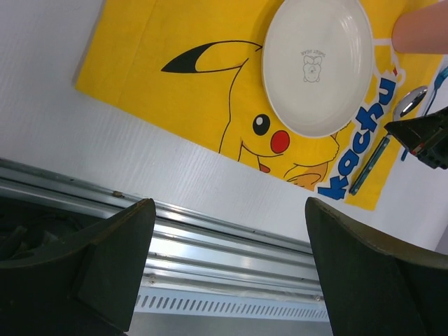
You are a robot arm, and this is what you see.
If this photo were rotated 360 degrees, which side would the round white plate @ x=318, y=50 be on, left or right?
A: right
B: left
A: right
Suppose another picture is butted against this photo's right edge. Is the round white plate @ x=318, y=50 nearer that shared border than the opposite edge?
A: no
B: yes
B: yes
